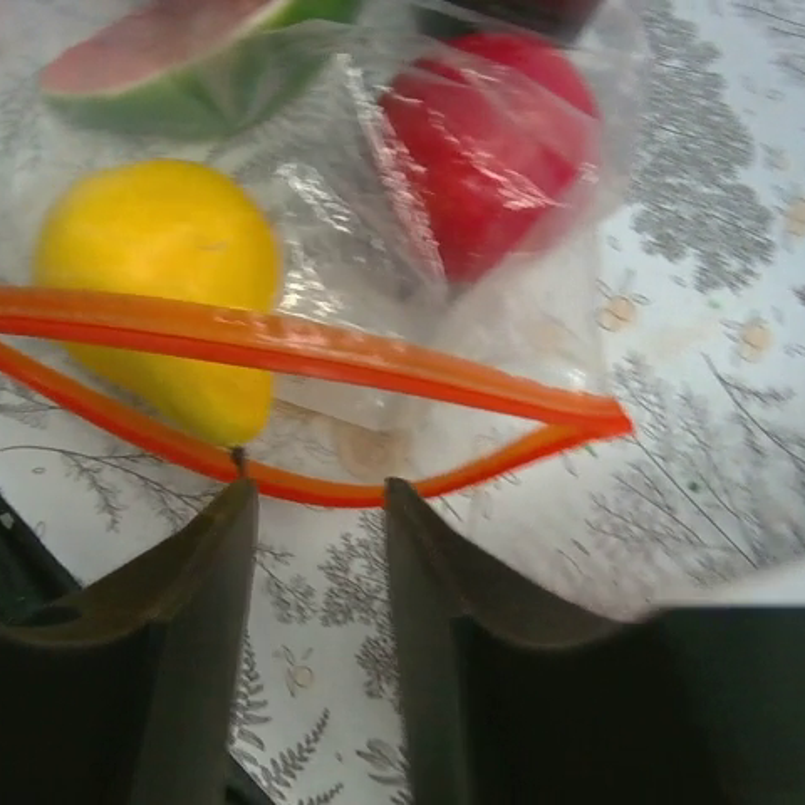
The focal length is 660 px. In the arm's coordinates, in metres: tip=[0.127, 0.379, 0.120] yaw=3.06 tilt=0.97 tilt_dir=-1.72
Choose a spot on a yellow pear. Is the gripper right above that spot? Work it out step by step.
Yellow pear: pixel (161, 227)
Spot straight below the gripper: (296, 487)
Error right in the picture ≈ -0.035 m
Error up in the picture ≈ 0.058 m
Picture right, in the arm's axes = (cos(yaw), sin(yaw)) = (cos(3.06), sin(3.06)) = (-0.997, 0.082)
Picture up, in the arm's axes = (-sin(yaw), cos(yaw)) = (-0.082, -0.997)
Move = error right × picture right + error up × picture up = -0.035 × (-0.997, 0.082) + 0.058 × (-0.082, -0.997) = (0.030, -0.061) m
Goal = tip + move = (0.127, 0.379) + (0.030, -0.061) = (0.157, 0.318) m
Distance to move = √(0.030² + (-0.061)²) = 0.068 m
Lined up (within 0.02 m)? 0.068 ≥ 0.02, so no
